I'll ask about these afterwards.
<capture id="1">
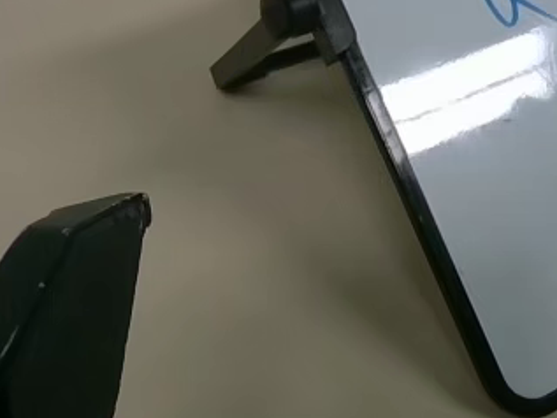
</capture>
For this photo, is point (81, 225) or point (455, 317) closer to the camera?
Point (81, 225).
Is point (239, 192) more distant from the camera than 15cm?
Yes.
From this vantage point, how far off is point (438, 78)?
18.7cm.
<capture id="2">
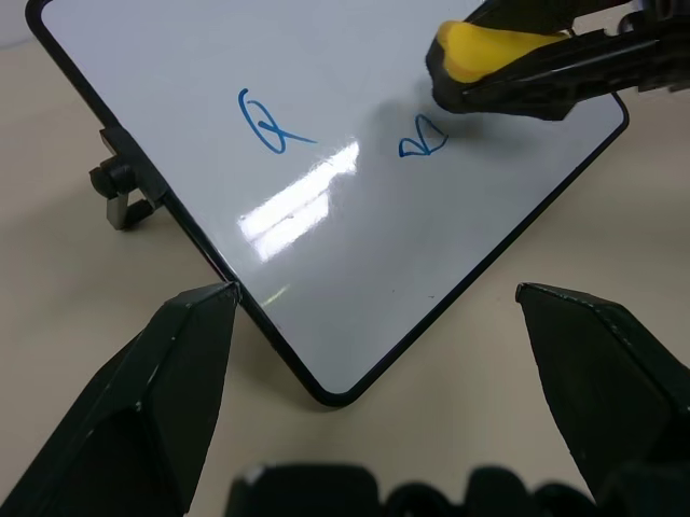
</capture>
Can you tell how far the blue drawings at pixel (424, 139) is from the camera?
21.4cm.
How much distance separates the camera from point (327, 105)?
19.7cm.
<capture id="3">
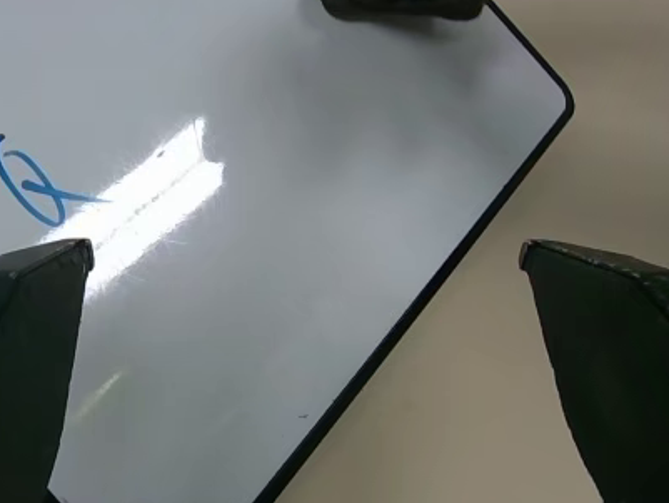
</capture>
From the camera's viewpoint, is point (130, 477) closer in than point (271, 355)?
Yes.
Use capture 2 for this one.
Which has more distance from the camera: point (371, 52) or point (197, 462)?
Point (371, 52).
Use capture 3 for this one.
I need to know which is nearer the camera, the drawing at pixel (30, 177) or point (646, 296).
Point (646, 296).
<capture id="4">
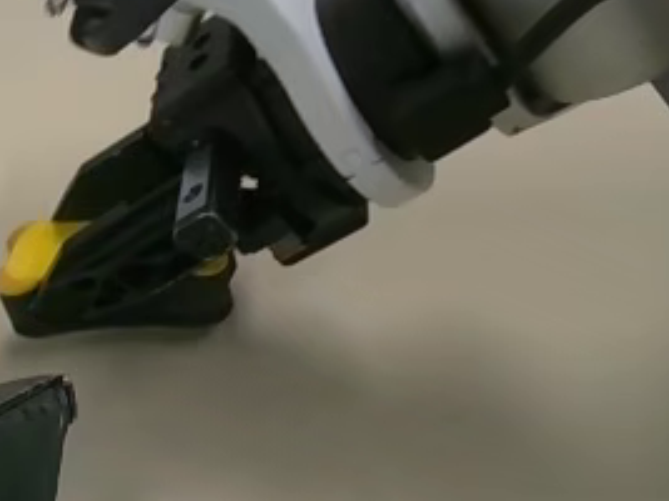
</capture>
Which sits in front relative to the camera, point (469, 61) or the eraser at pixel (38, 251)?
Point (469, 61).
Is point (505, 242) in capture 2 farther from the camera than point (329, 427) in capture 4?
No.
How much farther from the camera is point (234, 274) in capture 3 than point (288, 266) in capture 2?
3.3cm.
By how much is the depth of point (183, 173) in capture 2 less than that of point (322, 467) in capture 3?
4.2cm.
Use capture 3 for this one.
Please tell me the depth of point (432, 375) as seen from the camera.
23.3cm.
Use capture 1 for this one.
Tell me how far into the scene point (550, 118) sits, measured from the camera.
19.3cm.
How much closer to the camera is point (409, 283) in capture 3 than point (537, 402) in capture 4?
3.9cm.
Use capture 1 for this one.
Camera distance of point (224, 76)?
26.4cm.
